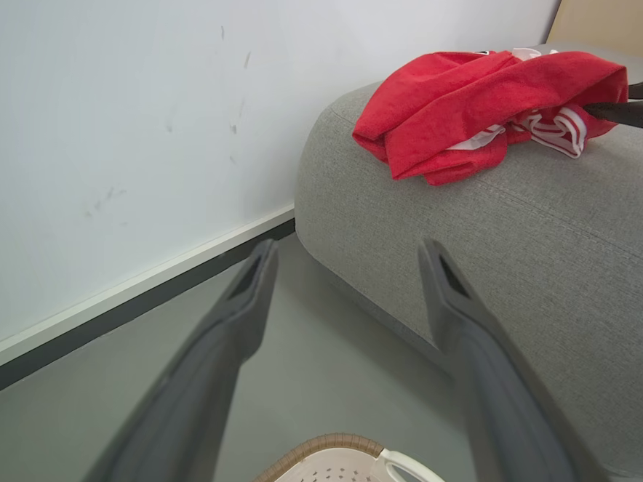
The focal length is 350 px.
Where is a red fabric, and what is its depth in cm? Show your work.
Position in the image: (453, 94)
Edges: (359, 143), (614, 63)
Size in the image = sqrt((614 - 359)**2 + (143 - 63)**2) = 267 px
True size ~ 23.5 cm
Depth = focal length * true size / size in the image = 350 * 23.5 / 267 = 30.8 cm
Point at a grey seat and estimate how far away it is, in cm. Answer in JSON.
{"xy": [618, 246], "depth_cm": 29.5}
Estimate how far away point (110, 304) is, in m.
0.486
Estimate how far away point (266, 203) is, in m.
0.638
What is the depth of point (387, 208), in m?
0.400
